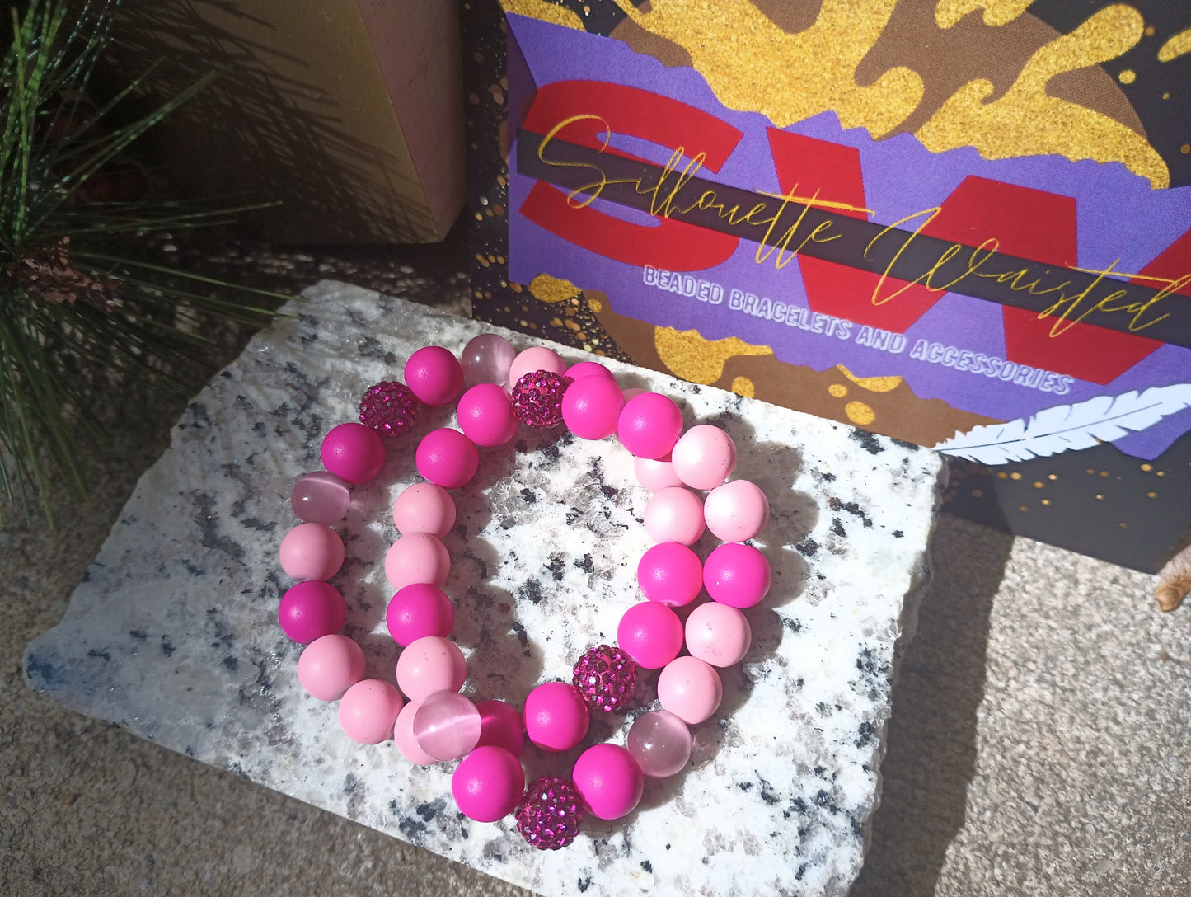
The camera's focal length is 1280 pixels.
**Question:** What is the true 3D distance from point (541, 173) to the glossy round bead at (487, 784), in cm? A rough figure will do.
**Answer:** ~10 cm.

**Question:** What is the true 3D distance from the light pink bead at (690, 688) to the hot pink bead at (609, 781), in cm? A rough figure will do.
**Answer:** ~2 cm.

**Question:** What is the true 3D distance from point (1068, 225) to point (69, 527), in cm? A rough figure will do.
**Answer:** ~18 cm.

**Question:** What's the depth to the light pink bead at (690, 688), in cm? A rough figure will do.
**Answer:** ~19 cm.

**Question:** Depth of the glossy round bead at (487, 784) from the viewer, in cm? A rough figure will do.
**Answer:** ~18 cm.

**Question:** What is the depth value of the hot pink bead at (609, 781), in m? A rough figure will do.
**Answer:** ~0.19 m.

